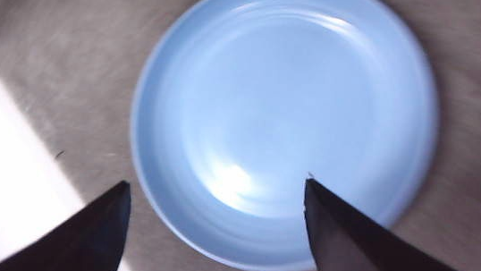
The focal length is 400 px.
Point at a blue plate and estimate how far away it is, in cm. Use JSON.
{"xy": [289, 78], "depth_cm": 28.5}
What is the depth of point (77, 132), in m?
0.34
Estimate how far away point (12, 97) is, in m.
0.38
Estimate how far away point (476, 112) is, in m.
0.25
